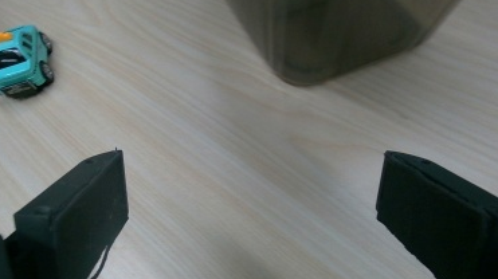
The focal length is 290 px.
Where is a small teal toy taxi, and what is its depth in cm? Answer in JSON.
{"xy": [18, 48], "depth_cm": 21.0}
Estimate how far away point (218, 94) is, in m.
0.212
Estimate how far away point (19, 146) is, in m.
0.207
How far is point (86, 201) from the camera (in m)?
0.070
